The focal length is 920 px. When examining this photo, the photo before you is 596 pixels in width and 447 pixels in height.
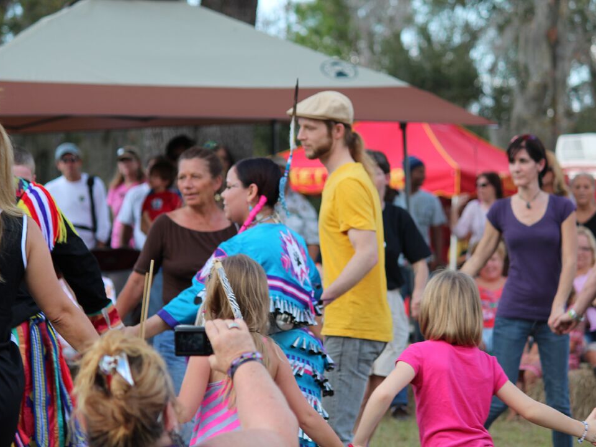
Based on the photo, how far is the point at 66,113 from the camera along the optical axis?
7.41 m

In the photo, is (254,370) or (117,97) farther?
(117,97)

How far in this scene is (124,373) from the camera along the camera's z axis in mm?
2013

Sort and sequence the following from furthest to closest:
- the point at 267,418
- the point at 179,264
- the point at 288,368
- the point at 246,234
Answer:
1. the point at 179,264
2. the point at 246,234
3. the point at 288,368
4. the point at 267,418

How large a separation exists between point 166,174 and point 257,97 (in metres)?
1.11

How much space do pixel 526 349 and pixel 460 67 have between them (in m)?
23.9

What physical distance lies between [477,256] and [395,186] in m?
9.78

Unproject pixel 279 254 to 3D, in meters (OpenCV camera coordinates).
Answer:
(-0.08, 0.14, 3.99)

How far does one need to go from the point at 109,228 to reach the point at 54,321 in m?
6.65

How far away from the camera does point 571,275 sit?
5328 millimetres

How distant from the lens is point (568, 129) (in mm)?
35504

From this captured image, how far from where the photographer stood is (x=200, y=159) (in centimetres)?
550

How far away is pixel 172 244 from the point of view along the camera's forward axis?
17.4 ft

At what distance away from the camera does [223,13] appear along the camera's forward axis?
34.8 feet

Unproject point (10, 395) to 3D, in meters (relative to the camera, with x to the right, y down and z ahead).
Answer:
(-0.93, 0.55, 2.96)

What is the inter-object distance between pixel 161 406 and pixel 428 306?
1.91 metres

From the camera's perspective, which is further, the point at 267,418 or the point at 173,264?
the point at 173,264

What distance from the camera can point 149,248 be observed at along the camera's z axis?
17.4 feet

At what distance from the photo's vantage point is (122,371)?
79.3 inches

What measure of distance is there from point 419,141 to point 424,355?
12602 millimetres

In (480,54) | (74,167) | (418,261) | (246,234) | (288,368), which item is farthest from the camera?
(480,54)

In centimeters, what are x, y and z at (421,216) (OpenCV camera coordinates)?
(134, -8, 1002)

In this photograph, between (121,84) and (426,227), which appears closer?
(121,84)
